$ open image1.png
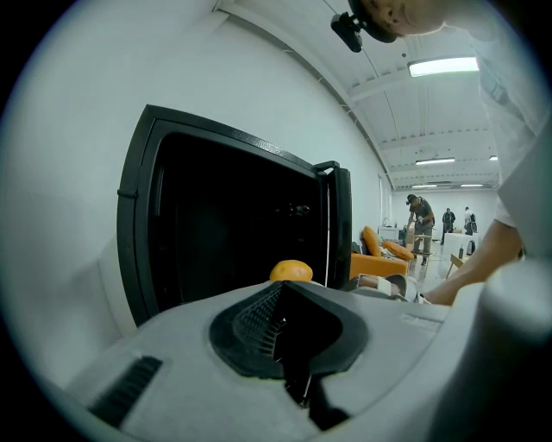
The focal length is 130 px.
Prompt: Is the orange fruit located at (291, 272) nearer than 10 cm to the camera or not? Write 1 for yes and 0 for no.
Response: 0

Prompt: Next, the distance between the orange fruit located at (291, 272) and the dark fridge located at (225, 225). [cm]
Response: ~32 cm

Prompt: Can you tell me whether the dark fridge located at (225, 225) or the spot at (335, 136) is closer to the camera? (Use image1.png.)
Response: the dark fridge located at (225, 225)

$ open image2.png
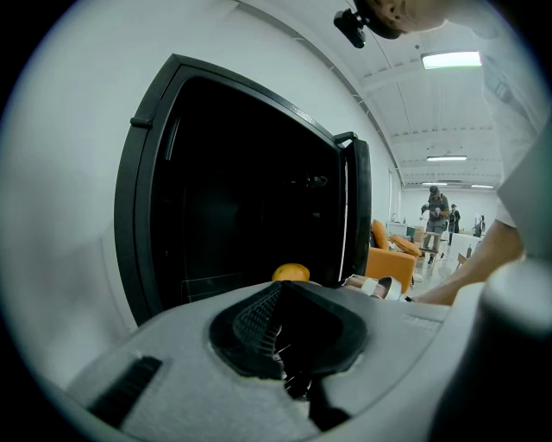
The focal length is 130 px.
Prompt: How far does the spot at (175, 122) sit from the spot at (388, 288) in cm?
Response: ~37 cm

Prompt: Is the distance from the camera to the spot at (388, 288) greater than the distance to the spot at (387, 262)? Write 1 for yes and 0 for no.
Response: 0

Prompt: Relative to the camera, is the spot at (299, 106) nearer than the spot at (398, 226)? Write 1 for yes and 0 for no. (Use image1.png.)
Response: 1

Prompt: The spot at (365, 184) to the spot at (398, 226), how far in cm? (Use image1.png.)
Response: ~160 cm

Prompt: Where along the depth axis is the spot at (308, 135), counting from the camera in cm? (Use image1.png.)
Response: ~98 cm

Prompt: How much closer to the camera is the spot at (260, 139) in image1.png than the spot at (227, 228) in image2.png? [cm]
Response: 25 cm

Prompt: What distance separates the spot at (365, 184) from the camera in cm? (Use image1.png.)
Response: ~189 cm

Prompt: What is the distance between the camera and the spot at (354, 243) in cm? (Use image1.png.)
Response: ~146 cm

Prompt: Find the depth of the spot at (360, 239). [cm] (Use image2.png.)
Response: ~27 cm

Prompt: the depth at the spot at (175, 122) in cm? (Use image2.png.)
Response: ~11 cm

